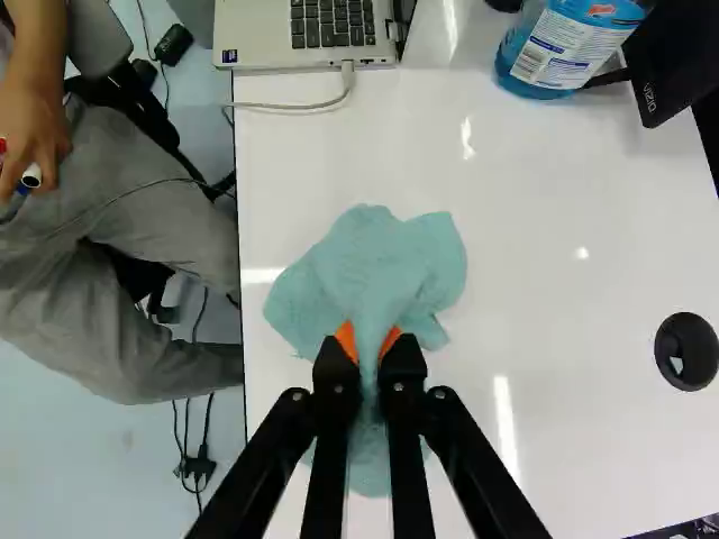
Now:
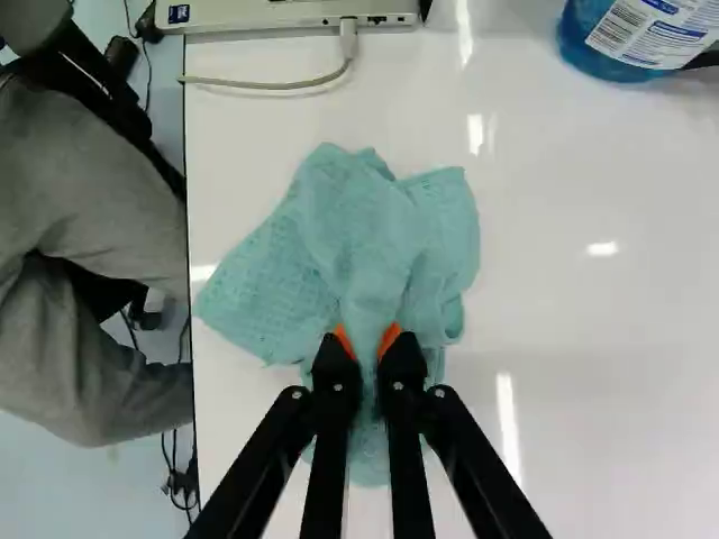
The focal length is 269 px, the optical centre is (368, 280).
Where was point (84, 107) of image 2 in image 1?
[129, 120]
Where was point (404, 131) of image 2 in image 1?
[386, 137]
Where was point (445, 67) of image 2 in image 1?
[415, 93]
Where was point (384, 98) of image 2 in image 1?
[372, 114]
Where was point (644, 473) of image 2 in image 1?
[563, 374]
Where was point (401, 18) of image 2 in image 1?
[384, 60]
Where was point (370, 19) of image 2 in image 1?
[362, 61]
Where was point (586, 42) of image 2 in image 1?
[511, 73]
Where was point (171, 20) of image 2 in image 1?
[224, 60]
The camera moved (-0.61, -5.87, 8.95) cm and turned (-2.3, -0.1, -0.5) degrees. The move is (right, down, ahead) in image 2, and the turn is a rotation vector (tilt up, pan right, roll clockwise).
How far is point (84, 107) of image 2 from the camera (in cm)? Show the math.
Same point in image 1: (129, 120)
Lens distortion: too large to triangulate
Depth by eye ≈ 42.8 cm
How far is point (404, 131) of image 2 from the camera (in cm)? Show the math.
Same point in image 1: (386, 137)
Lens distortion: small
Without the rotation = (386, 137) rotated by (2.3, 0.1, 0.5) degrees = (388, 123)
Shift in x = 388 - 404 = -16 px
Pixels from centre = 388 - 368 = 20 px
Depth = (focal length · move right - pixels from centre · move ahead) / shift = (269 · (-0.61) - 20 · 8.95) / (-16) = (-164.09 - 179) / (-16) = -343.09 / (-16) = 21.4 cm
